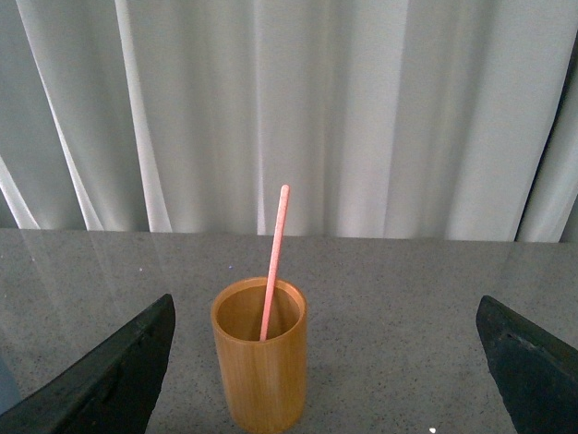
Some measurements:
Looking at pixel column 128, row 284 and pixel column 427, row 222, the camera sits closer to pixel column 128, row 284.
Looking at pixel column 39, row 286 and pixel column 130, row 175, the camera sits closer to pixel column 39, row 286.
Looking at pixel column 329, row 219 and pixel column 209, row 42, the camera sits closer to pixel column 209, row 42.
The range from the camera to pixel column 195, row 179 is 63.0 cm.
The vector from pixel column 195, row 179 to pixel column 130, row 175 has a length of 12.1 cm.
